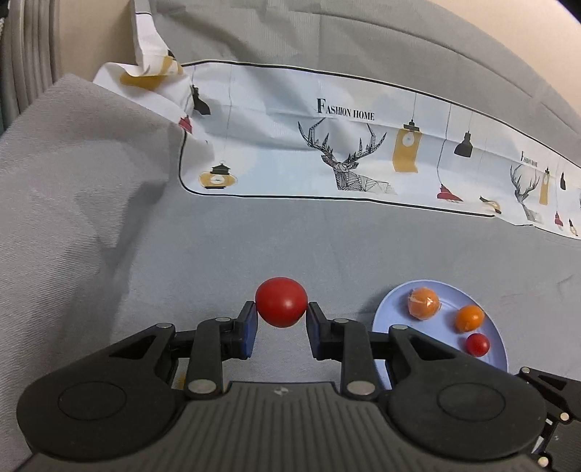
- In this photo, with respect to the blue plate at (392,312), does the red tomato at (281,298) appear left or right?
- left
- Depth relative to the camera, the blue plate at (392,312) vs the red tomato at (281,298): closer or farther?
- farther
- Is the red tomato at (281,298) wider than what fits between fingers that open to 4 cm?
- no
